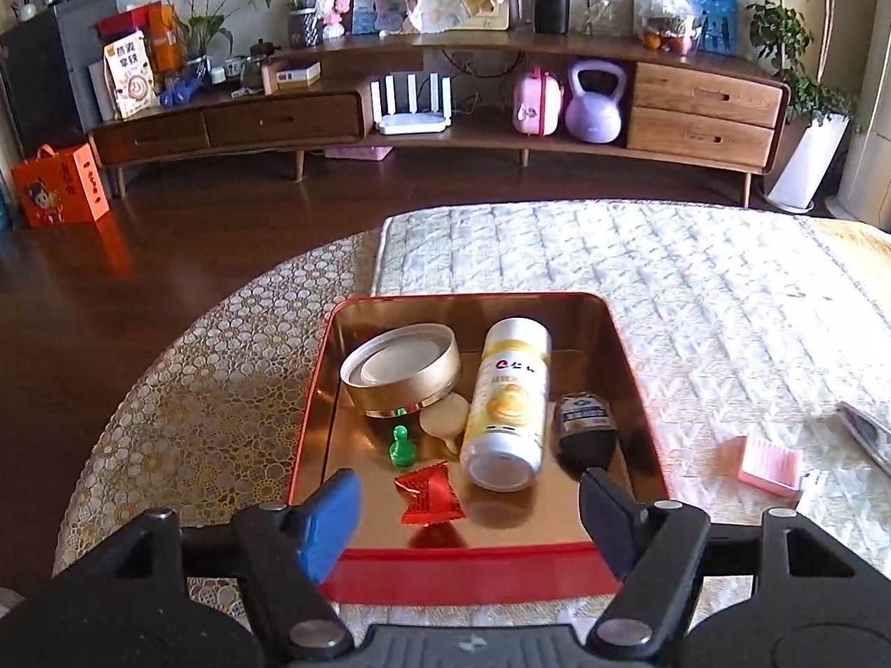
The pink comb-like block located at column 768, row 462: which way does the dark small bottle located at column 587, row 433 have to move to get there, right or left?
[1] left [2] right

[2]

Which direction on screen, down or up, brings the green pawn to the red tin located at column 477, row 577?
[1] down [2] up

[1]

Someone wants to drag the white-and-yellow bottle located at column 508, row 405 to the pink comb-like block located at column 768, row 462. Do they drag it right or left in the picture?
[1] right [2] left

[1]

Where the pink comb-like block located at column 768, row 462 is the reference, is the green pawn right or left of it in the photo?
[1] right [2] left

[2]

